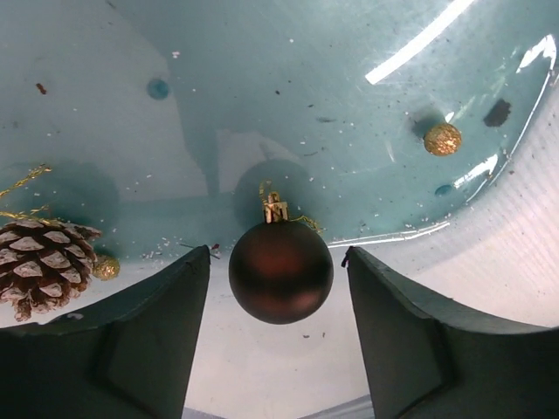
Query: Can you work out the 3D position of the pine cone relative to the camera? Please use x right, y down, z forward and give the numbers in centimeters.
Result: [-9.6, 1.8, 13.9]
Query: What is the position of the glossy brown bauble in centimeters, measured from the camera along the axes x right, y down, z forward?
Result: [0.0, 1.9, 13.5]
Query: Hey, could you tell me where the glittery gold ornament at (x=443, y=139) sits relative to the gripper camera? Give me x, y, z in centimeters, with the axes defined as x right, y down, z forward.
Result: [6.2, -2.9, 13.1]
